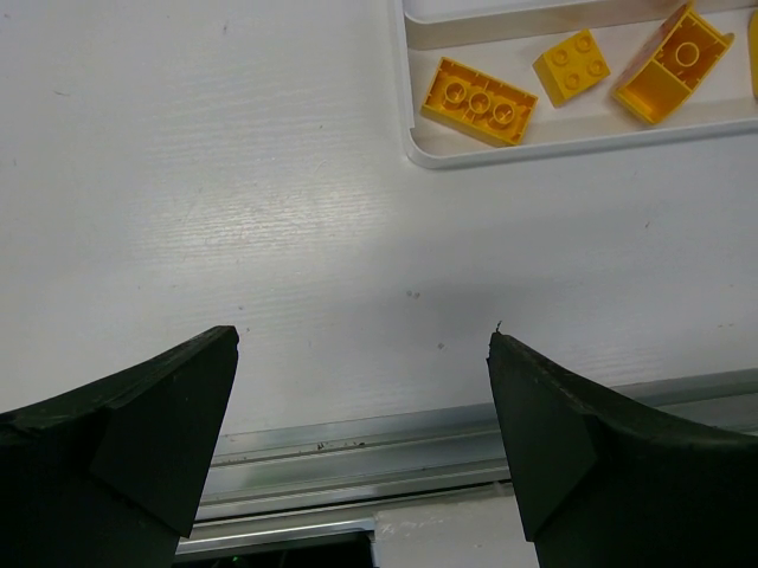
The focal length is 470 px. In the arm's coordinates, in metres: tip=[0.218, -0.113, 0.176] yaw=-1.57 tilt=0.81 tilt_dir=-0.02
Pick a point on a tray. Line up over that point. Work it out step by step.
Tray: pixel (495, 36)
Where the gripper would land: (365, 294)
Error right in the picture ≈ 0.080 m
Error up in the picture ≈ 0.164 m
Picture right, in the arm's axes = (cos(yaw), sin(yaw)) = (cos(-1.57), sin(-1.57)) = (0.001, -1.000)
Picture up, in the arm's axes = (-sin(yaw), cos(yaw)) = (1.000, 0.001)
Move = error right * picture right + error up * picture up = 0.080 * (0.001, -1.000) + 0.164 * (1.000, 0.001) = (0.164, -0.080) m
Target = tip + move = (0.218, -0.113) + (0.164, -0.080) = (0.382, -0.193) m
Distance to move = sqrt(0.164^2 + (-0.080)^2) = 0.182 m
Lined up to begin with (within 0.02 m)? 0.182 >= 0.02, so no
